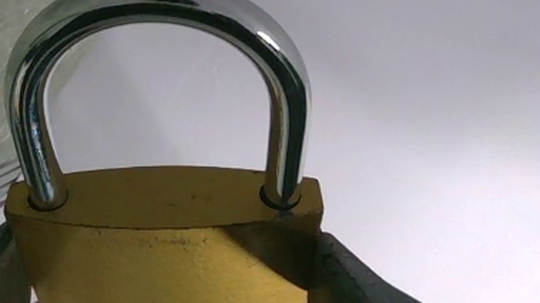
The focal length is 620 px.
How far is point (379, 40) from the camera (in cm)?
75.4
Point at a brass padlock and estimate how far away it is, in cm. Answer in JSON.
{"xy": [167, 249], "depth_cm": 12.2}
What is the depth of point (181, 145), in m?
0.811
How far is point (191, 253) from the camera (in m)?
0.123
